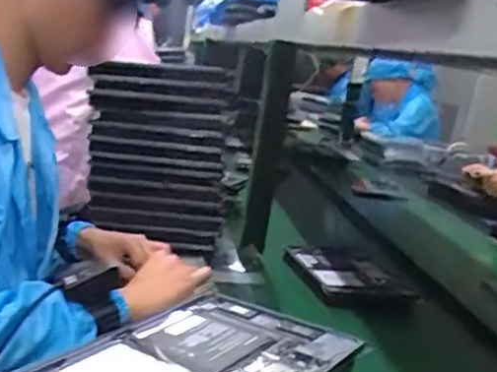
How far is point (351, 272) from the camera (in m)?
1.238
